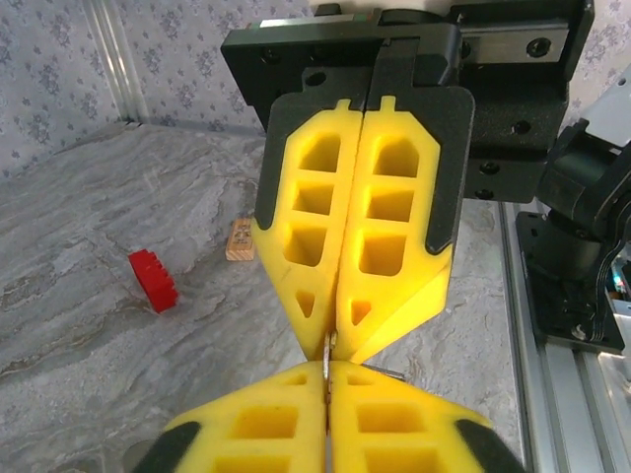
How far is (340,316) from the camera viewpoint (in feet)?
0.30

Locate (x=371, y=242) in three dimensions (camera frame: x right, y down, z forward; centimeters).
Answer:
(1.2, 0.1, 9.5)

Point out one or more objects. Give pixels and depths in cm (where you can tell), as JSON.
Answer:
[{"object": "keyring", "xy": [327, 355]}, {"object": "red block", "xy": [153, 280], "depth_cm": 36.4}]

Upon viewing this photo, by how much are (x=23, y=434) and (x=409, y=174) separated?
342 mm

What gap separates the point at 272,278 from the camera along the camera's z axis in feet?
0.32

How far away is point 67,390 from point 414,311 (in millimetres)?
330

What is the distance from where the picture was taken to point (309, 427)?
0.207ft

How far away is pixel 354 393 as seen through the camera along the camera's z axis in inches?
2.89

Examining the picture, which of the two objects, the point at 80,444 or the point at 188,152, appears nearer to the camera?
the point at 80,444

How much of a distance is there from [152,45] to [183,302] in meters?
0.58

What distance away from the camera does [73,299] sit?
38.5 cm

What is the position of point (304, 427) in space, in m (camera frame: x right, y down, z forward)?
(-0.003, 0.031, 0.063)

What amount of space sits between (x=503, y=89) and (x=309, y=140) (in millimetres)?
63

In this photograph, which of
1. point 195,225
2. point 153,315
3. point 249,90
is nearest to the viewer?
point 249,90

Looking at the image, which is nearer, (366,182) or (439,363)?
(366,182)

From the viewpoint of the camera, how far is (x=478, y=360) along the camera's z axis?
326 mm

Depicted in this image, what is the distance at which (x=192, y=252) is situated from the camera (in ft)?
1.45

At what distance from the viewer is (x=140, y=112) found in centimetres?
82.4
